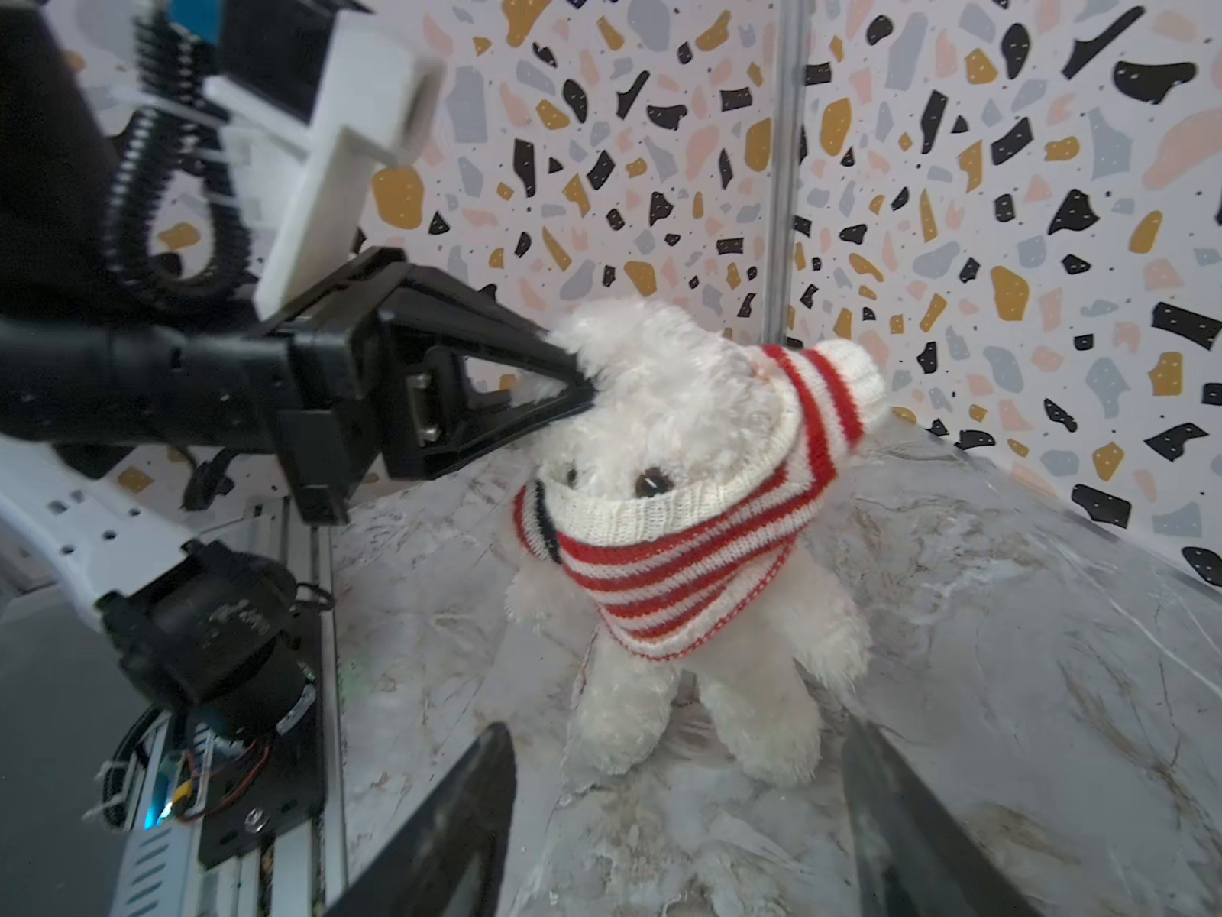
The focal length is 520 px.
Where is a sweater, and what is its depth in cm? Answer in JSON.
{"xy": [673, 558], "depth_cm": 19.4}
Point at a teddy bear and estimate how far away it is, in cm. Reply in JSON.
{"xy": [673, 494], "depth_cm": 18.7}
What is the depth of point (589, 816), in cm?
35.1
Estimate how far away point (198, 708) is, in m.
0.353
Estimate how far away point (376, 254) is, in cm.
21.7
